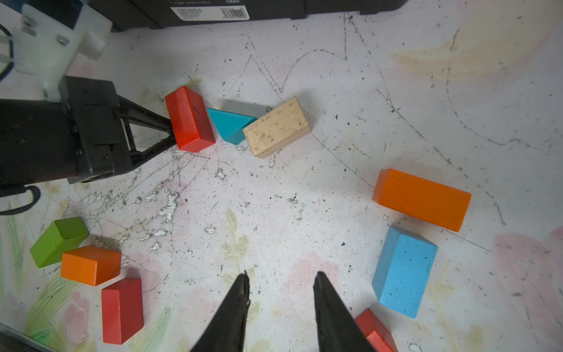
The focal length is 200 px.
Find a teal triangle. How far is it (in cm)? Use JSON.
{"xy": [230, 124], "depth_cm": 19.9}
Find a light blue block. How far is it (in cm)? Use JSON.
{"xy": [403, 271], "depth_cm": 16.0}
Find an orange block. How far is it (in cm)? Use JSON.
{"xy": [421, 199], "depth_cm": 15.7}
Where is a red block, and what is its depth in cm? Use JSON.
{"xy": [189, 118], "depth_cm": 21.0}
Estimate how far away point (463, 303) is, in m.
0.17
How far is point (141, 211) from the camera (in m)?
0.26
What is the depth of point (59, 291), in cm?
29.2
